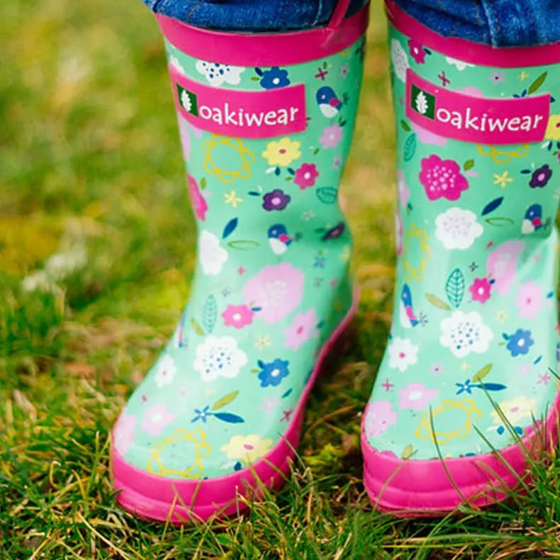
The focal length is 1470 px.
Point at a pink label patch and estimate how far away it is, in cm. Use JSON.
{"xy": [476, 115], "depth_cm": 56.5}
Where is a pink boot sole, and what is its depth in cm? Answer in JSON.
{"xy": [225, 487], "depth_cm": 57.5}
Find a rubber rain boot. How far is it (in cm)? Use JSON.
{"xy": [473, 262], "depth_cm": 58.8}
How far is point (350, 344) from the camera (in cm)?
67.2
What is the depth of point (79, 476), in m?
0.595
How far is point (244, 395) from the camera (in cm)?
59.4
